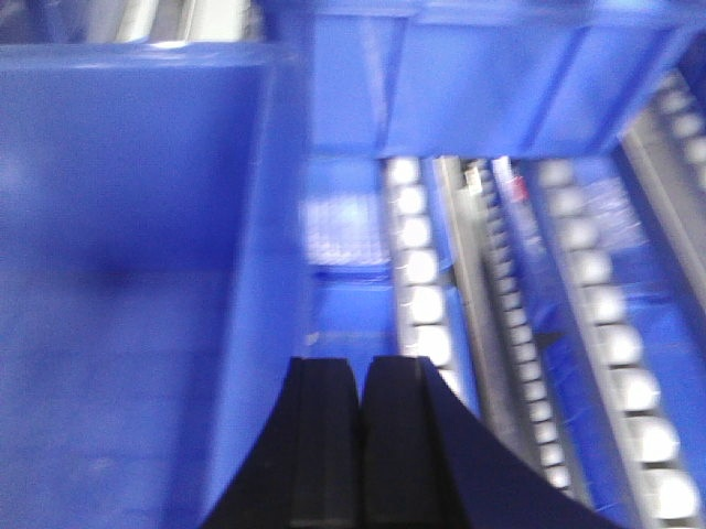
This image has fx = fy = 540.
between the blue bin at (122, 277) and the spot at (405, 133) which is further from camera spot at (405, 133)
